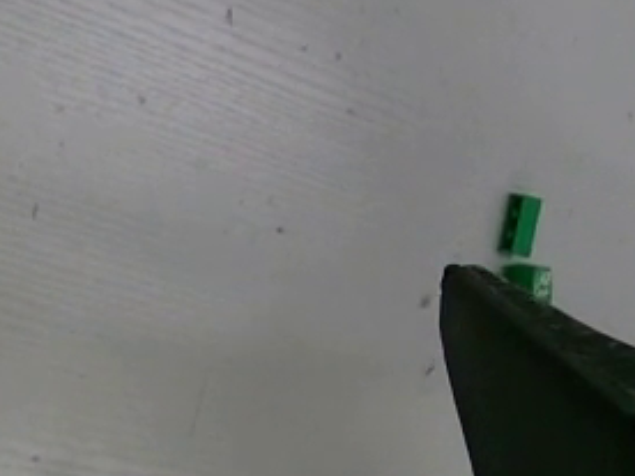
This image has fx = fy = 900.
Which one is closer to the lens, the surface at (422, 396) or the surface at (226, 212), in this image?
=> It looks like the surface at (226, 212) is nearer.
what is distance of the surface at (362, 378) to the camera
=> I'd say 33.4cm.
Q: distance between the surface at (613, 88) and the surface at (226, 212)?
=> Somewhere around 18.4cm.
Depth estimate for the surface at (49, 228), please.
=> Estimated at 26.2cm.
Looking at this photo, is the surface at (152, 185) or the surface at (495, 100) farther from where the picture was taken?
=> It would be the surface at (495, 100).
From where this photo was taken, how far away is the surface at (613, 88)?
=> Close to 38.6cm.
